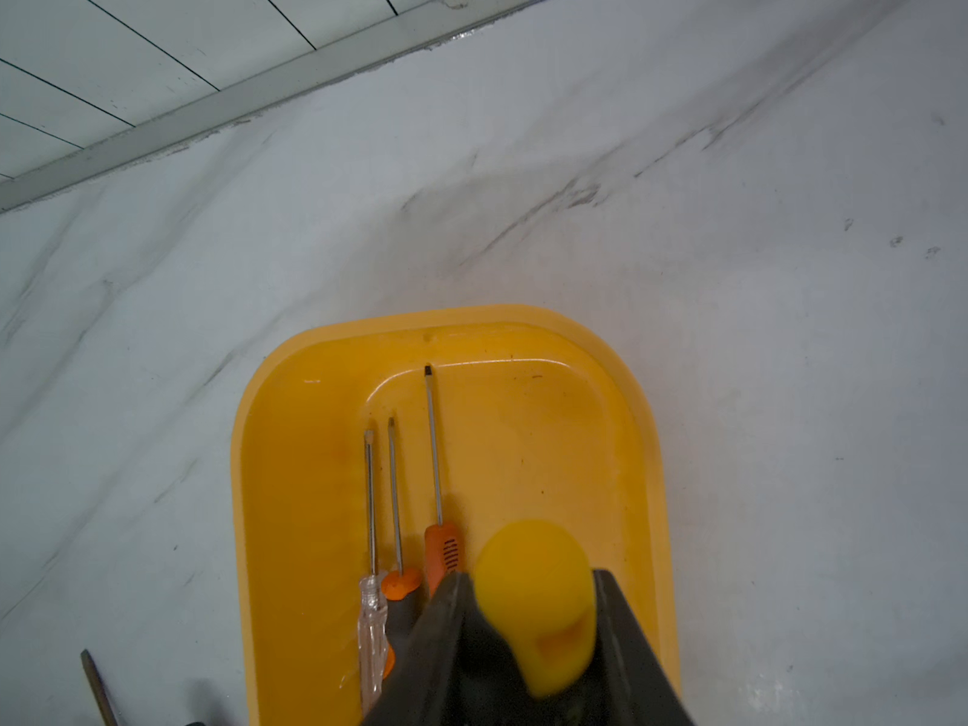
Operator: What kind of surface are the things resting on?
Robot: They are on a white surface with grey marble-like veins.
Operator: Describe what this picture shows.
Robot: A gripper with a blurry yellow part is over a yellow tray holding screwdrivers, on a white marble-patterned surface.
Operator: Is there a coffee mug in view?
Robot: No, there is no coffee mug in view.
Operator: How wide is the object @ (538, 628) from the gripper's point of view?
Robot: 1.9 cm
